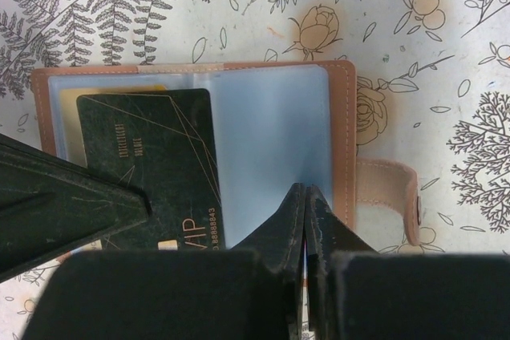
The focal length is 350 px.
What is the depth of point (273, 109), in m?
0.149
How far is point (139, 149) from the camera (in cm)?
15.5
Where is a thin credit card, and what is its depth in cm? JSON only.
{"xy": [147, 129], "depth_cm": 15.5}
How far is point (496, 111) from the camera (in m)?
0.139
